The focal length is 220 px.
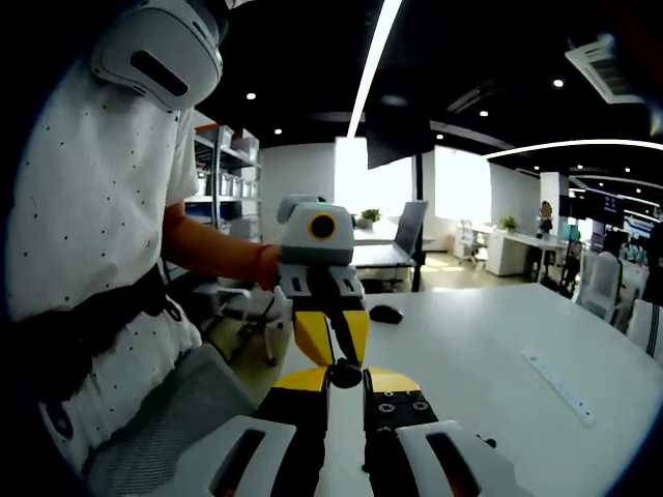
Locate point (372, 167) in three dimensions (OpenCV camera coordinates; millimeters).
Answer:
(174, -540, 1115)

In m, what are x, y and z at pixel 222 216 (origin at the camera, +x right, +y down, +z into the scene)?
(-1.574, -0.644, 2.568)

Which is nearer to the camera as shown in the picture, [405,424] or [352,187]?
[405,424]

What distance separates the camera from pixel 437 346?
0.484 meters

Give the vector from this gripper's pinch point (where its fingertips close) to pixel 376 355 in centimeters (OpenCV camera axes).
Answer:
(7.7, 14.4, 34.2)

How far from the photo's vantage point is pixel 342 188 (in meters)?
4.420

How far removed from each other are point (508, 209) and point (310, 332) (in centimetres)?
636.1

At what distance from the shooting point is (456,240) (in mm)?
4410

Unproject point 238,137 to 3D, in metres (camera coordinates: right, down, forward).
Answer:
(-1.487, -1.871, 2.558)

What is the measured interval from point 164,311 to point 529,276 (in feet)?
16.303

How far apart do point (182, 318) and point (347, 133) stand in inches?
191.43

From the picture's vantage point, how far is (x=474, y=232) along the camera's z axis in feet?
12.971

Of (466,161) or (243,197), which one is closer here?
(243,197)

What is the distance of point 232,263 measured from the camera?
32.7cm

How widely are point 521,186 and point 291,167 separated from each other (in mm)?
6100

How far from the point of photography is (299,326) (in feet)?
0.520

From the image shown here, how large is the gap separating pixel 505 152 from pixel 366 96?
12.714ft

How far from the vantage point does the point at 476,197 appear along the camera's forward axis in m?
4.476

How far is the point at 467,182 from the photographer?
173.74 inches

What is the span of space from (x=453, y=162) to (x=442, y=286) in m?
3.290

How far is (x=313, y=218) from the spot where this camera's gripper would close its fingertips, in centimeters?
14.7

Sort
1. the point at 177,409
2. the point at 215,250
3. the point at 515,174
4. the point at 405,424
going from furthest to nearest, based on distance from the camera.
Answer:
the point at 515,174, the point at 215,250, the point at 177,409, the point at 405,424

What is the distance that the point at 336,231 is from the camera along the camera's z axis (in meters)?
0.228

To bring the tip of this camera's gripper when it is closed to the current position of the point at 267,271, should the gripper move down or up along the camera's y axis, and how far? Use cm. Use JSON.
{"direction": "up", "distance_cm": 5.2}

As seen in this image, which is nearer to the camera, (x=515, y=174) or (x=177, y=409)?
(x=177, y=409)

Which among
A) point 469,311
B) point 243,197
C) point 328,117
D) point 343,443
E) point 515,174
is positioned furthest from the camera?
point 515,174

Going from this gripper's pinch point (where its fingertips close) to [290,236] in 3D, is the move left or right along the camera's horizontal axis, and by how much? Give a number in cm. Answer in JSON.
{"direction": "left", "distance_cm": 5.6}
